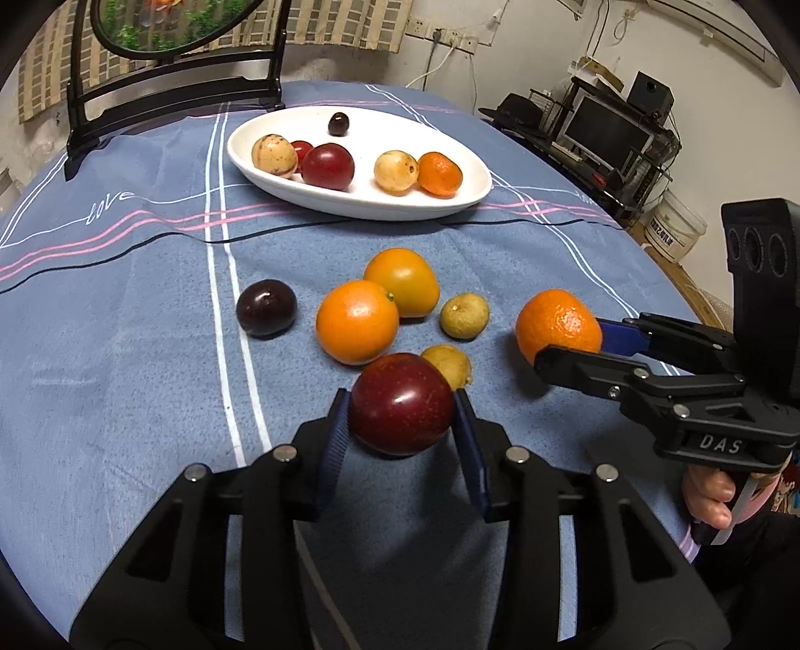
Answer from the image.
**Question:** In the frame, which way do you look from the yellow fruit at <465, 314> to find the speckled tan fruit at <273, 152>: down or up?
**Answer:** up

**Question:** In the picture, would the small dark fruit at <268, 303> be moved right or left to get to the yellow fruit at <465, 314>?
**Answer:** right

**Question:** answer left or right: which way must the speckled tan fruit at <273, 152> move to be horizontally centred in the image?
**Answer:** right

